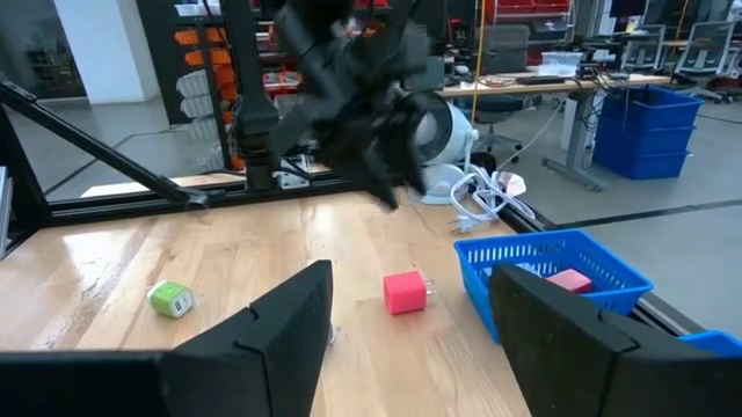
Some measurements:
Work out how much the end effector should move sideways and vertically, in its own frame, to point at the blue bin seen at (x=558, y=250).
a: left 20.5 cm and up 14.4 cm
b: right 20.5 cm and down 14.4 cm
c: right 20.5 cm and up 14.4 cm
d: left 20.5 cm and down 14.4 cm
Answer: b
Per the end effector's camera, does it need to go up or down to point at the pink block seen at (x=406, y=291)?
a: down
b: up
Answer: a
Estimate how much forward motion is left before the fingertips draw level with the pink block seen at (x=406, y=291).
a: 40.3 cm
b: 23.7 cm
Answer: b
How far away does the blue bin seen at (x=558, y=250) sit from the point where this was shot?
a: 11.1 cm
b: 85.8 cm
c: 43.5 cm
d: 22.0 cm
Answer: c
